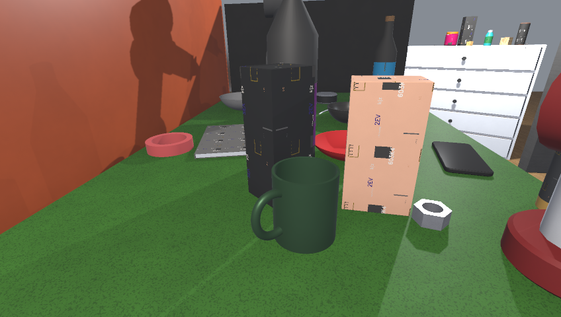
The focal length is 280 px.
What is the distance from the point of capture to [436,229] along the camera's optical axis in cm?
34.7

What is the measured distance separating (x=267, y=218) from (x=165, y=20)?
0.695 m

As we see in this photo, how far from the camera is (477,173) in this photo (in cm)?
48.1

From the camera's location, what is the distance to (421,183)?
460 millimetres

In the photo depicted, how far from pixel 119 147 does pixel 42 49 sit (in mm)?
232

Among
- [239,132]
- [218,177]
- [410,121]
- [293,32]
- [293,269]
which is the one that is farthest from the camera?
[239,132]

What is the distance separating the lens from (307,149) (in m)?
0.404

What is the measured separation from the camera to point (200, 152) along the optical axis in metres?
0.582

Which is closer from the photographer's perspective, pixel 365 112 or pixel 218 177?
pixel 365 112

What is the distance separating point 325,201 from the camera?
0.292 meters

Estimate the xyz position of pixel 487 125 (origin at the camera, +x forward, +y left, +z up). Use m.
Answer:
(2.044, -1.527, 0.242)

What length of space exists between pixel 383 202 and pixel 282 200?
0.159m

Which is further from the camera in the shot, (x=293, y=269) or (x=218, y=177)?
(x=218, y=177)

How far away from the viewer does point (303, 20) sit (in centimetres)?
43.6

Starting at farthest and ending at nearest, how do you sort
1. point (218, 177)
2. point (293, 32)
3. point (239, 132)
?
1. point (239, 132)
2. point (218, 177)
3. point (293, 32)

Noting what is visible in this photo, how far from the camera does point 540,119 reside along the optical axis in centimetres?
25.6

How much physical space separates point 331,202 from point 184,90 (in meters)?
0.766

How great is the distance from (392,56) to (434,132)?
39.9 cm

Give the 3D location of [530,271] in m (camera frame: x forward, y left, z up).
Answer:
(0.268, -0.242, -0.109)

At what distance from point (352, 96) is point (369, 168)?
0.098 meters

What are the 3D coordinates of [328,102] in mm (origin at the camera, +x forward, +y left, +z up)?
(1062, -184, 215)

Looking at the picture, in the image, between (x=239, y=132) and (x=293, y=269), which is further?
(x=239, y=132)

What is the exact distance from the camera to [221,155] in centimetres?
58.7
